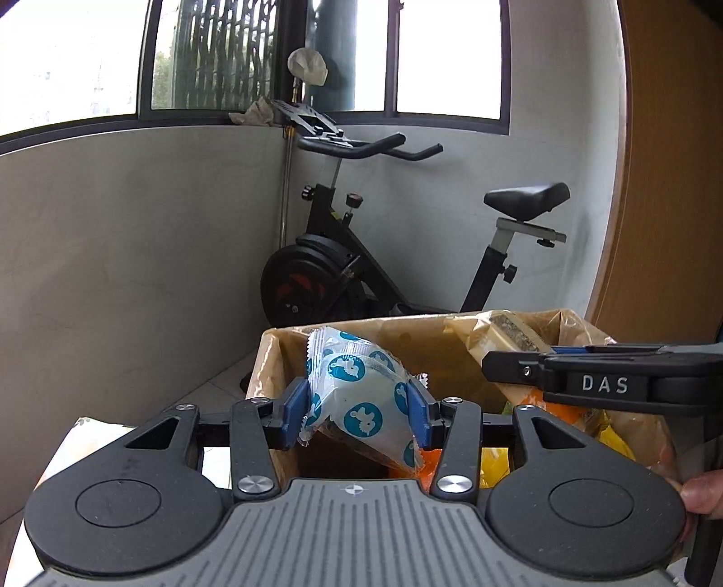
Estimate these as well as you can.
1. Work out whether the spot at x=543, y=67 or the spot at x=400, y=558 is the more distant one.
The spot at x=543, y=67.
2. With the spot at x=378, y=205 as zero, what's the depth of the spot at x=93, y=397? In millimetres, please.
-487 mm.
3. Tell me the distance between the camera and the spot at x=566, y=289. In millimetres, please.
980 mm.
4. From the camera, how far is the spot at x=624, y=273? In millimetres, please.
465 mm.
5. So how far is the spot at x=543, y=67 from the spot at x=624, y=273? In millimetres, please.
853 mm.
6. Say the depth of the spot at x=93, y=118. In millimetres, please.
717 mm.
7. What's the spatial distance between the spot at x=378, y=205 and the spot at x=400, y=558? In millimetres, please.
1344 mm.
